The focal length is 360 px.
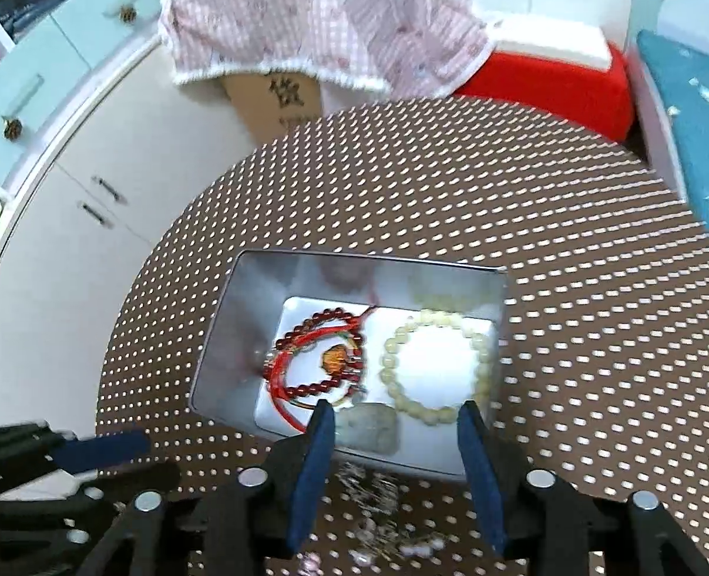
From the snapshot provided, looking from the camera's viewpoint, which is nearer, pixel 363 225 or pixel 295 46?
pixel 363 225

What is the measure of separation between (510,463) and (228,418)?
0.530 feet

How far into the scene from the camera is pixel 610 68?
75.8cm

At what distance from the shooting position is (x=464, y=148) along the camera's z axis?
0.904 ft

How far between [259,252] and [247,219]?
0.418 ft

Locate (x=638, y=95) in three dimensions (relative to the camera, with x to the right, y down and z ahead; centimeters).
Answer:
(84.5, -63.4, 74.7)

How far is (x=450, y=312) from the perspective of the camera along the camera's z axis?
0.209 metres

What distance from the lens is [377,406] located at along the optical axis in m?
0.200

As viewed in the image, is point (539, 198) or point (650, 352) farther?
point (539, 198)

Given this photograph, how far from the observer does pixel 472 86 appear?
1.007m

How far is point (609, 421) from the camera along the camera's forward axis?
16.0 centimetres

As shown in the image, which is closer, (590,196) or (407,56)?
(590,196)

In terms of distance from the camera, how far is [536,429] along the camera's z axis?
0.173m

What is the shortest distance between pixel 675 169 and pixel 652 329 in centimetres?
68.6

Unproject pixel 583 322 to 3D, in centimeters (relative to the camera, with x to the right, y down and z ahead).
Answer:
(13.9, 1.9, 19.0)

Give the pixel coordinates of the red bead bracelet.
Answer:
(319, 354)

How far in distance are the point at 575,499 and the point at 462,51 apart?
3.925ft

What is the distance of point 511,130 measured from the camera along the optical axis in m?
0.273
